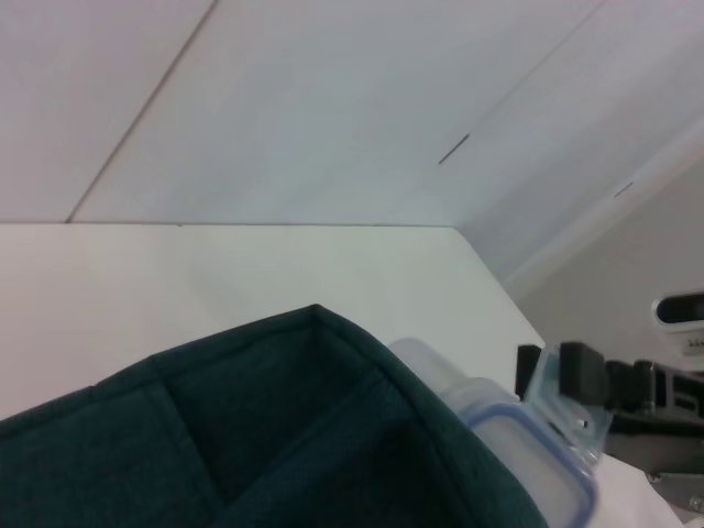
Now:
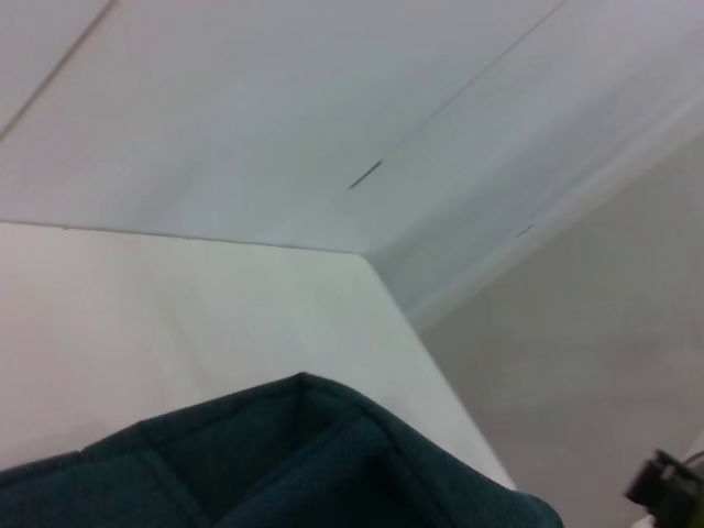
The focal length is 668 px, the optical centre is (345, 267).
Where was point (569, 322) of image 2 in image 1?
[677, 281]
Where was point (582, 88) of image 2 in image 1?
[677, 38]
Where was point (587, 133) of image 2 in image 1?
[686, 83]
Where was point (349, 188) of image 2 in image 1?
[436, 164]
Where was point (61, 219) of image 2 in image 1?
[172, 218]
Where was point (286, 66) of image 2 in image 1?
[369, 54]
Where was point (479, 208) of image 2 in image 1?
[572, 170]
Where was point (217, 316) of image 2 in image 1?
[318, 298]
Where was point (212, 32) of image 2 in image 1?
[298, 32]
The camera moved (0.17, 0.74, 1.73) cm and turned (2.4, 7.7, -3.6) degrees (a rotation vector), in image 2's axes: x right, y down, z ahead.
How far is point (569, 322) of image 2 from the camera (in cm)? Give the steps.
Match in image 1: (677, 281)
Lens distortion: small
With the camera's turn undone = (677, 281) rotated by (-2.4, -7.7, 3.6) degrees = (570, 325)
Shift in y = 325 - 322 = 3 px, too small to triangulate
Depth ≈ 159.3 cm
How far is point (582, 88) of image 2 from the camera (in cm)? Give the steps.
Match in image 1: (677, 38)
Lens distortion: small
With the camera's turn undone = (677, 38) rotated by (-2.4, -7.7, 3.6) degrees = (580, 98)
Shift in y = 98 - 88 = 10 px
Pixels from centre = 98 - 267 = -169 px
Depth = (focal length × move down - pixels from centre × move ahead) / shift = (668 × 0.74 - (-169) × 1.73) / 10 = (494.32 - (-292.37)) / 10 = 786.69 / 10 = 78.7 cm
